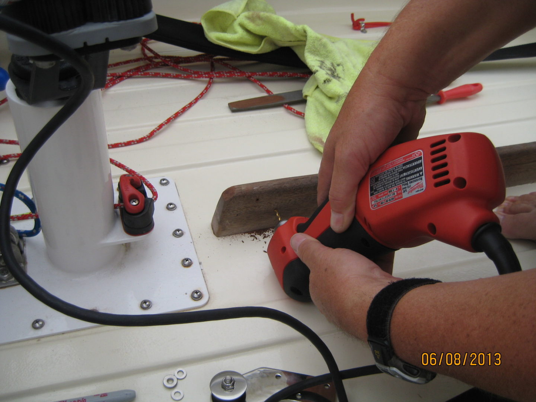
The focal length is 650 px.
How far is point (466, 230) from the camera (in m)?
0.618
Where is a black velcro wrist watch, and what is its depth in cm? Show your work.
Pixel: (383, 331)
Endpoints: (388, 285), (396, 377)
Size in pixels = √((396 − 388)² + (377 − 285)²) = 92 px
True size ≈ 8.5 cm
Depth = focal length × true size ÷ size in pixels = 650 × 8.5 ÷ 92 = 60.1 cm
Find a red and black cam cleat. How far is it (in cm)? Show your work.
Pixel: (135, 206)
Endpoints: (128, 175), (141, 234)
Size in pixels = √((141 − 128)² + (234 − 175)²) = 60 px
True size ≈ 6.8 cm
Depth = focal length × true size ÷ size in pixels = 650 × 6.8 ÷ 60 = 73.7 cm
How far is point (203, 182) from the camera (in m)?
0.939
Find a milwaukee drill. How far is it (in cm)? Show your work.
Pixel: (411, 207)
Endpoints: (270, 257), (503, 175)
Size in pixels = √((503 − 270)² + (257 − 175)²) = 247 px
True size ≈ 24.9 cm
Depth = focal length × true size ÷ size in pixels = 650 × 24.9 ÷ 247 = 65.5 cm
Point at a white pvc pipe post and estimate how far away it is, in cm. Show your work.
Pixel: (70, 182)
Endpoints: (52, 102), (89, 270)
Size in pixels = √((89 − 52)² + (270 − 102)²) = 172 px
True size ≈ 17.7 cm
Depth = focal length × true size ÷ size in pixels = 650 × 17.7 ÷ 172 = 66.9 cm
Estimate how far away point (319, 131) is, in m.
1.032
